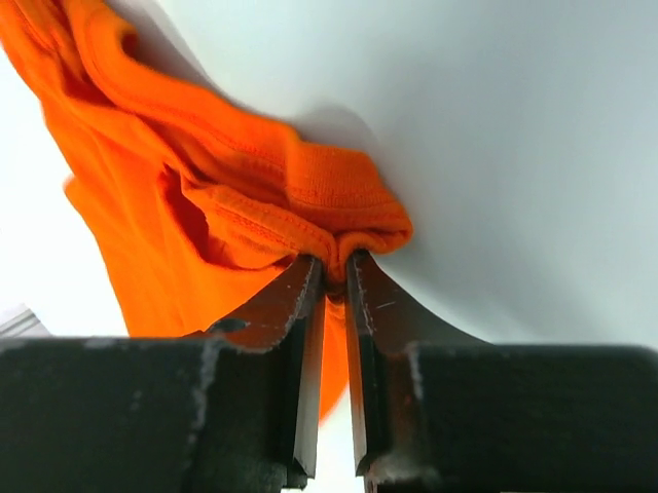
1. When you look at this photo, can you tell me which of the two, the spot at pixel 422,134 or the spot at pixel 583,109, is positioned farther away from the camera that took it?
The spot at pixel 422,134 is further.
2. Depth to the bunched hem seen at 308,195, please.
The depth is 14.9 centimetres.
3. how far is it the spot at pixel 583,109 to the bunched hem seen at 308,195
I'd say 9.2 centimetres.
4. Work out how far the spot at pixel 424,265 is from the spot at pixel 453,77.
That's roughly 6.9 centimetres.
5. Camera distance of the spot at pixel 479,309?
About 15.0 centimetres.
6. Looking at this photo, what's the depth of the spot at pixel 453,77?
Depth: 12.6 centimetres.
